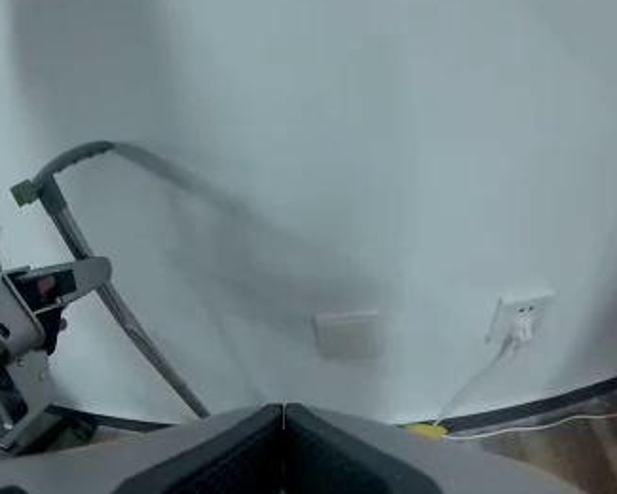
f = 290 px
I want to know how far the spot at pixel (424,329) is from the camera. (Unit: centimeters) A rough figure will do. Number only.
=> 37
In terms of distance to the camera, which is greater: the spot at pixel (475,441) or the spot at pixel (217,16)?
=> spot at pixel (475,441)
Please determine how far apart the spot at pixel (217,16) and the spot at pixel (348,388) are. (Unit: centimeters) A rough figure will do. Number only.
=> 51
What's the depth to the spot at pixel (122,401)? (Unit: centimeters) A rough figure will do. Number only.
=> 52
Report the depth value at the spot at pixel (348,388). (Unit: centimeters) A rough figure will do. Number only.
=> 44
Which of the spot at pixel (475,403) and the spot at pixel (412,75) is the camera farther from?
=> spot at pixel (475,403)
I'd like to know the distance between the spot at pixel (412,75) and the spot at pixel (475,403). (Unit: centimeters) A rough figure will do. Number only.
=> 54
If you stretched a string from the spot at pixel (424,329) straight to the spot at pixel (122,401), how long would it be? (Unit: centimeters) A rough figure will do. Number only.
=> 65
